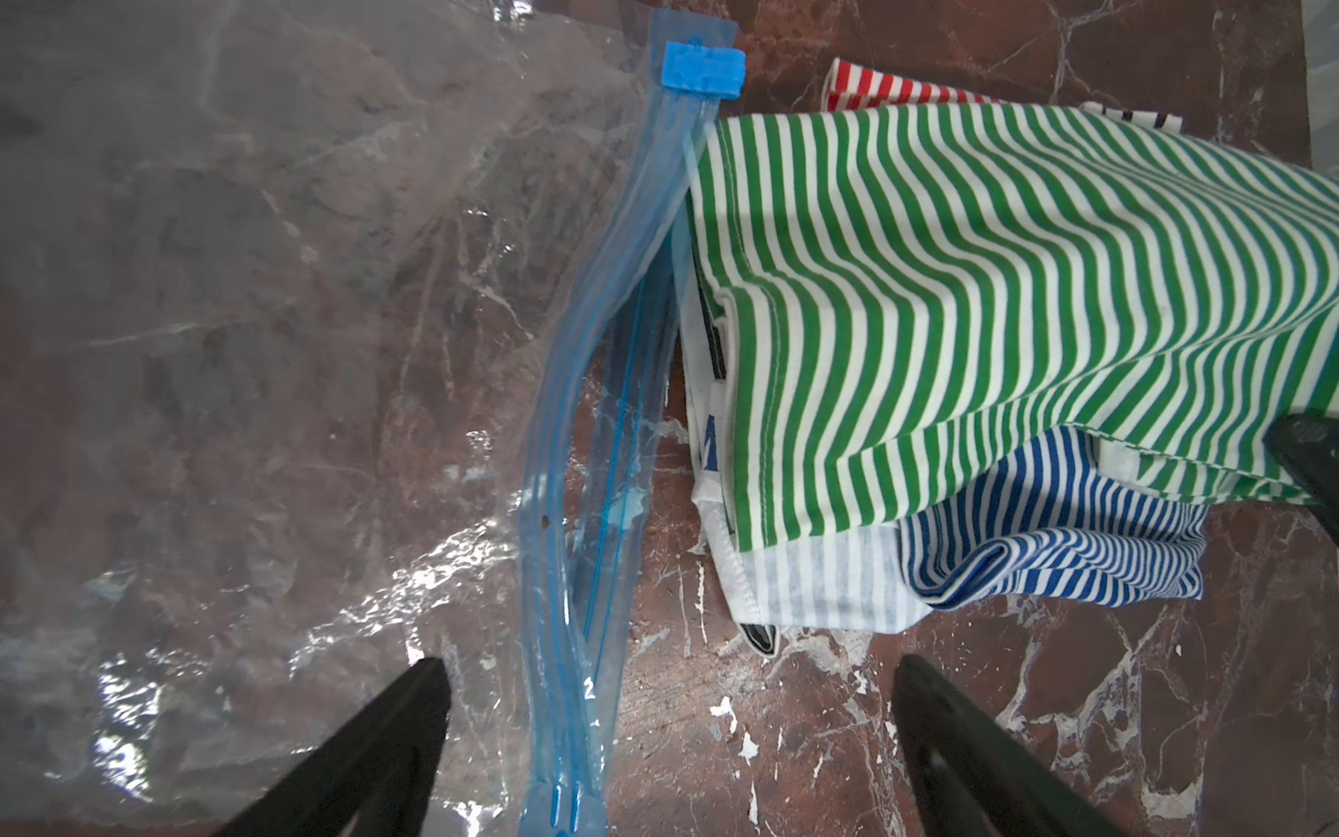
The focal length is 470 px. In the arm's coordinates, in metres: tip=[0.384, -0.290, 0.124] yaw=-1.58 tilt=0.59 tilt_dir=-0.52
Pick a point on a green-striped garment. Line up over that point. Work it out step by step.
Green-striped garment: pixel (978, 274)
Going straight down, the gripper lands at: (588, 552)
Offset right in the picture ≈ 0.115 m
Offset up in the picture ≈ 0.095 m
Picture right, in the arm's axes = (cos(yaw), sin(yaw)) = (cos(-1.58), sin(-1.58)) = (-0.009, -1.000)
Picture up, in the arm's axes = (-sin(yaw), cos(yaw)) = (1.000, -0.009)
Move = offset right × picture right + offset up × picture up = 0.115 × (-0.009, -1.000) + 0.095 × (1.000, -0.009) = (0.094, -0.116) m
Goal = tip + move = (0.384, -0.290) + (0.094, -0.116) = (0.478, -0.406) m
Distance to move = √(0.094² + (-0.116)²) = 0.149 m
Already lined up (within 0.02 m)? 0.149 ≥ 0.02, so no
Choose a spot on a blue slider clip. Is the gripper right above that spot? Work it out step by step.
Blue slider clip: pixel (699, 68)
Going straight down, the gripper lands at: (588, 552)
Offset right in the picture ≈ 0.034 m
Offset up in the picture ≈ 0.172 m
Picture right, in the arm's axes = (cos(yaw), sin(yaw)) = (cos(-1.58), sin(-1.58)) = (-0.009, -1.000)
Picture up, in the arm's axes = (-sin(yaw), cos(yaw)) = (1.000, -0.009)
Move = offset right × picture right + offset up × picture up = 0.034 × (-0.009, -1.000) + 0.172 × (1.000, -0.009) = (0.172, -0.036) m
Goal = tip + move = (0.384, -0.290) + (0.172, -0.036) = (0.556, -0.326) m
Distance to move = √(0.172² + (-0.036)²) = 0.176 m
Lined up (within 0.02 m)? 0.176 ≥ 0.02, so no
